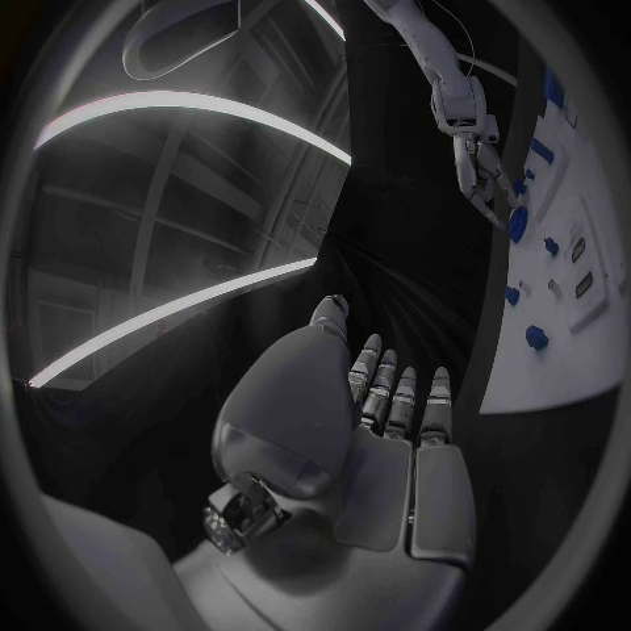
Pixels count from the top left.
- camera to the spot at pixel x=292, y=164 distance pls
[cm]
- 222.4 centimetres.
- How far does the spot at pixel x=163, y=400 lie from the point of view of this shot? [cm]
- 48.1 centimetres.
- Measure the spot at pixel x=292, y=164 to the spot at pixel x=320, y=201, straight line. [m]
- 0.892 metres.
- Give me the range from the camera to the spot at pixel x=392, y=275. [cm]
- 120.0 centimetres.
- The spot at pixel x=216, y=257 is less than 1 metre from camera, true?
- Nope.
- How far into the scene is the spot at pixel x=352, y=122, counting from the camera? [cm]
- 111.0 centimetres.
